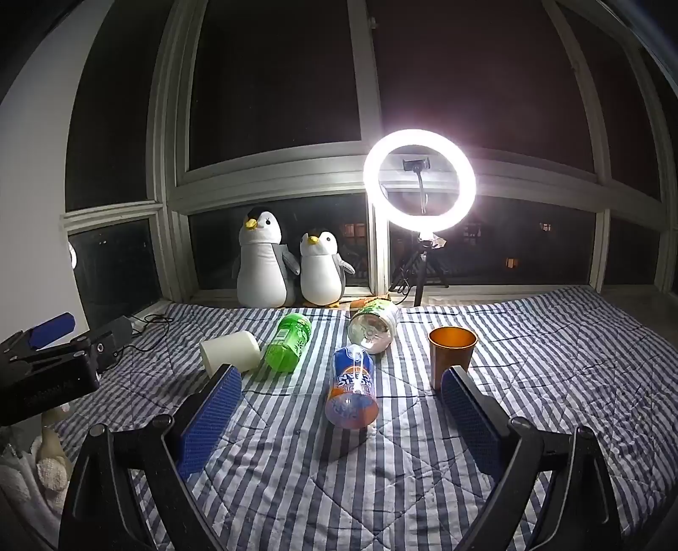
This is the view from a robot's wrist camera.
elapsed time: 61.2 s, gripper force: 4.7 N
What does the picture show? A gripper in front of a striped quilt holding cups and containers, with two toy penguins and a glowing ring light by dark windows.
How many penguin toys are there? Two penguin toys
Please tell me the depth of the striped quilt @ <551, 360> as seen from the camera. Tell me briefly. Close to 38cm.
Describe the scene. A striped quilted cover is spread in front of large windows at night, with several cups and containers lying or standing on it. Two penguin plush toys and a lit ring light on a tripod are at the back by the windows. Black gripper fingers with blue pads reach in from the bottom, and part of another similar device is at the left.
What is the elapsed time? 61.2 s
what depth is the spot at pixel <168, 379> at
Tell me briefly. The spot at pixel <168, 379> sits about 42cm away.
What depth would a depth sensor at the camera report for the spot at pixel <287, 162>? Tell me briefly. The camera is 69cm from the spot at pixel <287, 162>.
